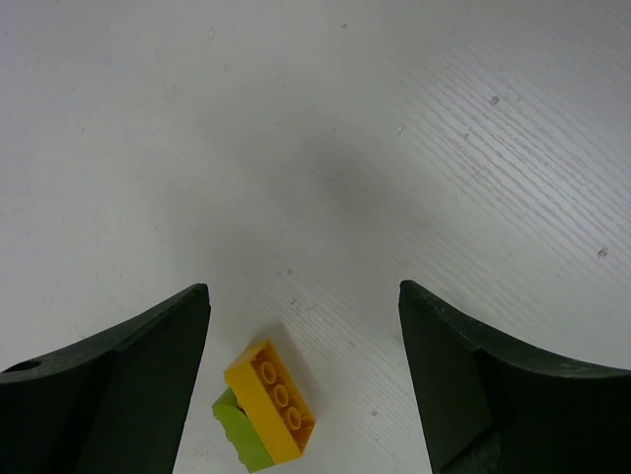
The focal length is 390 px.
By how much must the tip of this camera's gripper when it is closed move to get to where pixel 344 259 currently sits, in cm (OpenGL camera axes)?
(2.1, 0.8, -7.5)

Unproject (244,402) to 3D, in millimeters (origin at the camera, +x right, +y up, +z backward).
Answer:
(-42, -93, -223)

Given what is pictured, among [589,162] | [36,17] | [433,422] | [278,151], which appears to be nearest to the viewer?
[433,422]

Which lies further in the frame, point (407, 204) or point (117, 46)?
point (117, 46)

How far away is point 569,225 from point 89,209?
290 mm

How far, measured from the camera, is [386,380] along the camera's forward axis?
232 millimetres

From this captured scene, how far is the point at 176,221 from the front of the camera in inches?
9.76

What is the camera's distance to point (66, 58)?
0.246 meters

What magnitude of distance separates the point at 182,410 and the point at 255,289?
125 millimetres

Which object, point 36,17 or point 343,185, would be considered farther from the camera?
point 36,17

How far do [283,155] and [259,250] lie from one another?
0.192 ft

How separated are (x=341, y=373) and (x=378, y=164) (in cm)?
12.7

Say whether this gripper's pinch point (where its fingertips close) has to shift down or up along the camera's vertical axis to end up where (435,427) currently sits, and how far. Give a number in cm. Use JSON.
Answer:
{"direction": "down", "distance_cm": 3.2}

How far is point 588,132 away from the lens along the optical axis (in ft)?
0.595

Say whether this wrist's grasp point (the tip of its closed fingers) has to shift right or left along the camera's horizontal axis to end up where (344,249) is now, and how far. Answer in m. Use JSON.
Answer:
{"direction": "right", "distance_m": 0.021}

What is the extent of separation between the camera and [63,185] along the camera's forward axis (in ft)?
0.870

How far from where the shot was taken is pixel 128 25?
230mm

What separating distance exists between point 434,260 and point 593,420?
0.165 metres

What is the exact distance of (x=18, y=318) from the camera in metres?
0.301

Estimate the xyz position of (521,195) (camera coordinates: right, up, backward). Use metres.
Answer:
(0.102, 0.022, -0.194)

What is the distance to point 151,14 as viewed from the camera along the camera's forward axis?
22.5 cm

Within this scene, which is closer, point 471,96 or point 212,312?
point 471,96

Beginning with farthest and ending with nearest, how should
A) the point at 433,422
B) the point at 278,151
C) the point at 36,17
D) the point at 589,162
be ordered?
the point at 36,17
the point at 278,151
the point at 589,162
the point at 433,422

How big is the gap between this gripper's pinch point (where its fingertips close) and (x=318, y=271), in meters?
0.081

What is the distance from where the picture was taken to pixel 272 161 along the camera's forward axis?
224 mm

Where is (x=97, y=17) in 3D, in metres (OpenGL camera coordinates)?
(-0.134, 0.135, -0.235)
